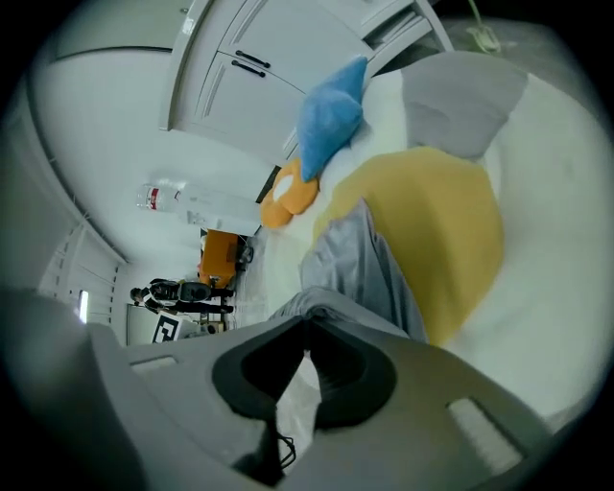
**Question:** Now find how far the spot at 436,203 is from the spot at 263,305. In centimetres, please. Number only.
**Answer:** 128.7

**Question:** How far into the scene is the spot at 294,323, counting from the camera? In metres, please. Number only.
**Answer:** 0.096

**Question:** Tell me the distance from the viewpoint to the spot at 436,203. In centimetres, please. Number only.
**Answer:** 13.0

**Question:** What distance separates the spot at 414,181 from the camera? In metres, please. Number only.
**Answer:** 0.154

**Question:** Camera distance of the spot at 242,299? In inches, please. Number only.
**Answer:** 68.8

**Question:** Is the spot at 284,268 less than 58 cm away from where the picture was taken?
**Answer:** yep

